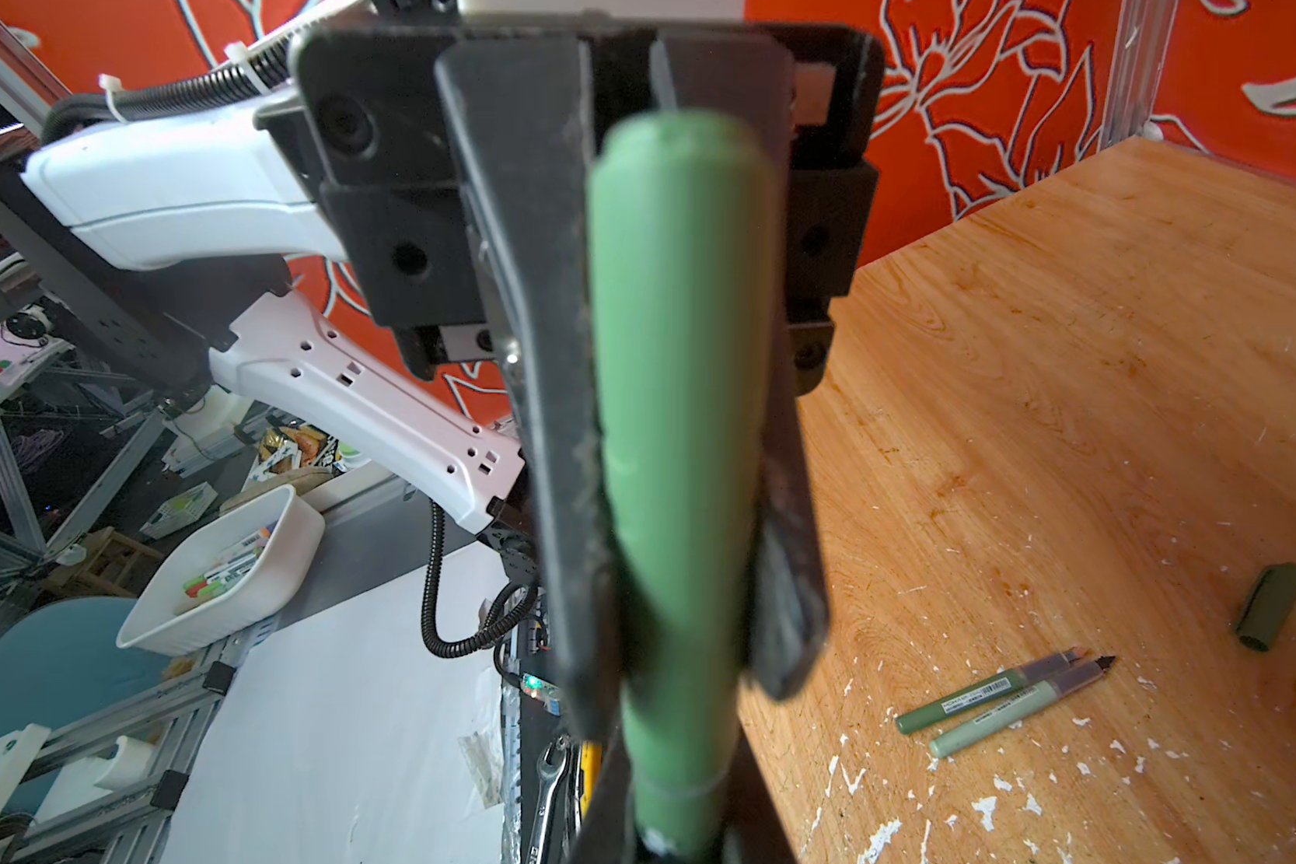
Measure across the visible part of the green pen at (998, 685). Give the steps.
Actual span ≈ 12.1 cm
Edges: (898, 729), (1080, 651)
Span in pixels = √((1080 - 898)² + (729 - 651)²) = 198 px
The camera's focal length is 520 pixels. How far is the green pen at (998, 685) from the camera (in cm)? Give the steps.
Distance from the camera = focal length × actual span / span in pixels = 520 × 12.1 / 198 = 31.8 cm
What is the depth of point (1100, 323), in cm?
48.3
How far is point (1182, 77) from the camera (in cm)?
58.0
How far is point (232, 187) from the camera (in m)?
0.257
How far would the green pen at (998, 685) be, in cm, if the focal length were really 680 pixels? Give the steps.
Distance from the camera = focal length × actual span / span in pixels = 680 × 12.1 / 198 = 41.6 cm
